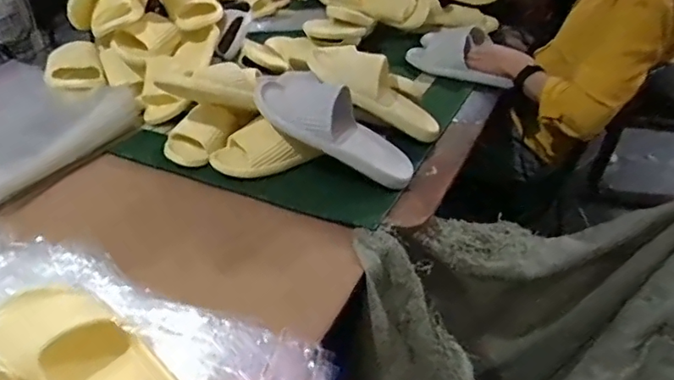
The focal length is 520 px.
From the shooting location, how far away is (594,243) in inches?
33.42

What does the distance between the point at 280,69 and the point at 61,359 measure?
0.74 m

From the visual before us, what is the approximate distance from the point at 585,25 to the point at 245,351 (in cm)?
86.9

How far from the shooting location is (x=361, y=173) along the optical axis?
2.681ft

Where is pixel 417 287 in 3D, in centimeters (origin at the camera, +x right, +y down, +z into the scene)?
(11.6, 14.0, 74.3)

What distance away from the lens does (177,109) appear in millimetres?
1011

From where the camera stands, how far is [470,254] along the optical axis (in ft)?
2.77

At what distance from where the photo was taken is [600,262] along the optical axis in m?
0.88

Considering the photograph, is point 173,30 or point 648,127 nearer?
point 173,30

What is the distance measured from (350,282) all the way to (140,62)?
67.5 centimetres

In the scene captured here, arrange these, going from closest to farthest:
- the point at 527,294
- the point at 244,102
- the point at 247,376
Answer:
1. the point at 247,376
2. the point at 244,102
3. the point at 527,294

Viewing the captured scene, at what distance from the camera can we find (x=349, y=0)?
1.40m

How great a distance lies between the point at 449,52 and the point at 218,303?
2.659 feet

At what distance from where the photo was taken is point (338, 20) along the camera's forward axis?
1284 millimetres

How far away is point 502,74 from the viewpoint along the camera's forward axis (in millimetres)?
1184

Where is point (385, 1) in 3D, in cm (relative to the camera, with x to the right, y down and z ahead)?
(12.7, -49.0, 136.0)

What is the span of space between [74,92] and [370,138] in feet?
2.05

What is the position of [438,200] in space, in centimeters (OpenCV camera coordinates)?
(16.6, 1.7, 85.5)

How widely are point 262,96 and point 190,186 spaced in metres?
0.19

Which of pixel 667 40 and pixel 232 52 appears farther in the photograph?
pixel 232 52

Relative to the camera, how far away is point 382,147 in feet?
2.79

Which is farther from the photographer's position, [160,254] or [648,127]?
[648,127]

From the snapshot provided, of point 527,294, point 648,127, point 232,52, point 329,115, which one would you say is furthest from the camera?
point 648,127
